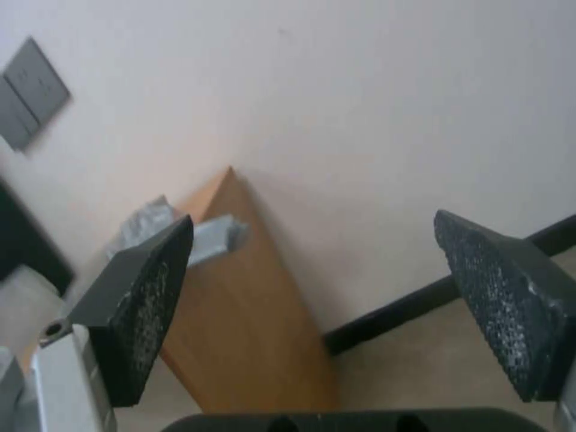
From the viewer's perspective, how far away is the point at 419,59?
0.49 metres

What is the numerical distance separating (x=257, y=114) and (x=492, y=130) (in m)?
0.43

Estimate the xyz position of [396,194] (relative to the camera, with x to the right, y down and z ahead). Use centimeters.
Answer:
(21.6, -3.2, 58.4)

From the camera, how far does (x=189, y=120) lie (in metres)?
0.56

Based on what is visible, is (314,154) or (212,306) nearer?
(212,306)

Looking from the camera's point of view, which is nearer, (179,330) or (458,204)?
(179,330)

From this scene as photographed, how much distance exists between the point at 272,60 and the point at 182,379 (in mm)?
397

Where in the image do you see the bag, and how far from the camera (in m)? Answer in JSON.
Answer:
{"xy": [210, 237], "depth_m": 0.344}

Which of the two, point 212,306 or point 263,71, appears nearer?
point 212,306

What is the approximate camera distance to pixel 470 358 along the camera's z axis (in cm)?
55.5

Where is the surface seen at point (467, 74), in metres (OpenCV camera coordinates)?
(0.306, -0.181, 0.492)

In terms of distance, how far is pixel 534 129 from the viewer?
1.710 ft

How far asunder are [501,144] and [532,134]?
51mm

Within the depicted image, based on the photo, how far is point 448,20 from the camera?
46.3 centimetres

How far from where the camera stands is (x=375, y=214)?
60.3 centimetres

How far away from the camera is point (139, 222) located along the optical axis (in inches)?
17.18

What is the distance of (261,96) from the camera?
0.53 meters

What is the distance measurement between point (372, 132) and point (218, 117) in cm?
29.0
